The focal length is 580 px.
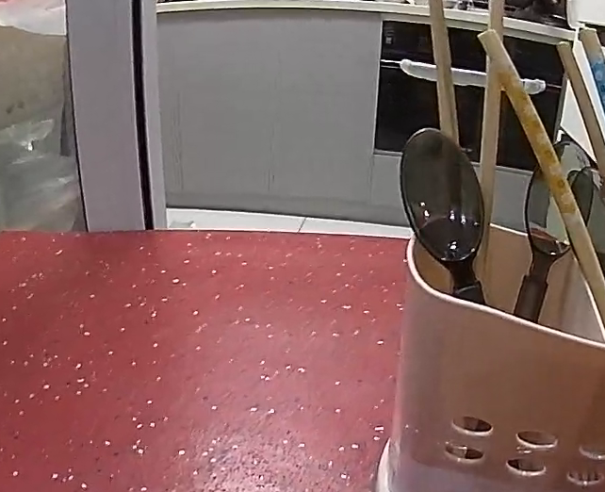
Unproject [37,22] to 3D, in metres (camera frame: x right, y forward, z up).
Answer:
(-0.334, 0.663, 0.310)

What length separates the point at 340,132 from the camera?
1.958 metres

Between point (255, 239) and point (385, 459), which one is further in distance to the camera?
point (255, 239)

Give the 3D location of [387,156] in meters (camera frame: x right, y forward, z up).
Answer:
(0.283, 1.958, 0.310)

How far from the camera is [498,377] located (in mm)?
178

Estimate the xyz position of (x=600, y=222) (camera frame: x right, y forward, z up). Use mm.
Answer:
(122, 220, 16)

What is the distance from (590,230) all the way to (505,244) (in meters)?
0.036

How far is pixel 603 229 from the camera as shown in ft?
0.721

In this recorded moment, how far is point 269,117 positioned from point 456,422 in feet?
6.154

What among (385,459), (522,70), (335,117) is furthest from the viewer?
(335,117)

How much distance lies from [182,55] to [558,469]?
199.6 cm

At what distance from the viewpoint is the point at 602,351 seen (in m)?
0.162

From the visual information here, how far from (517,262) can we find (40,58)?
27.08 inches

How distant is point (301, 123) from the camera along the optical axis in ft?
6.479

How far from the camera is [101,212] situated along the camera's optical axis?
58.5cm

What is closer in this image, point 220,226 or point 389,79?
point 389,79

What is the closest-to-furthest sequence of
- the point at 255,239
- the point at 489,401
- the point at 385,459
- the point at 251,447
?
the point at 489,401
the point at 385,459
the point at 251,447
the point at 255,239

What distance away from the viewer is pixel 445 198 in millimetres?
216

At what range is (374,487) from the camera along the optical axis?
0.882 feet

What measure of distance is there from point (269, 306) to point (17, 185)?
48.2 cm

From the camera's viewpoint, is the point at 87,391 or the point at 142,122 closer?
the point at 87,391

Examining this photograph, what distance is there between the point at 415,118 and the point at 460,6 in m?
0.506

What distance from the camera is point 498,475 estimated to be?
0.648 ft
